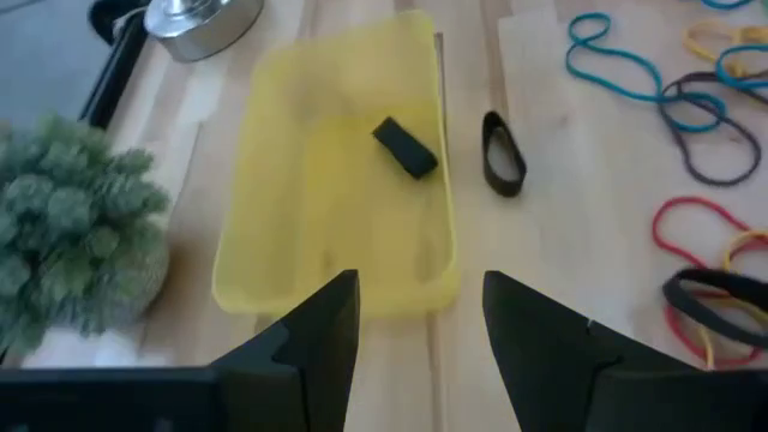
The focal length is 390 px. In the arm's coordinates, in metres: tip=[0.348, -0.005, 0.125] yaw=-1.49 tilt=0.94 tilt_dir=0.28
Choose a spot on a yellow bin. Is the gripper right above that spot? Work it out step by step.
Yellow bin: at (331, 211)
Where the gripper would land: (466, 370)
Error right in the picture ≈ -0.082 m
Error up in the picture ≈ 0.110 m
Picture right, in the arm's axes = (cos(yaw), sin(yaw)) = (cos(-1.49), sin(-1.49)) = (0.081, -0.997)
Picture up, in the arm's axes = (-sin(yaw), cos(yaw)) = (0.997, 0.081)
Move = error right · picture right + error up · picture up = -0.082 · (0.081, -0.997) + 0.110 · (0.997, 0.081) = (0.103, 0.091) m
Target = tip + move = (0.348, -0.005) + (0.103, 0.091) = (0.451, 0.086) m
Length of the move = √(0.103² + 0.091²) = 0.137 m
Lined up (within 0.02 m)? 0.137 ≥ 0.02, so no
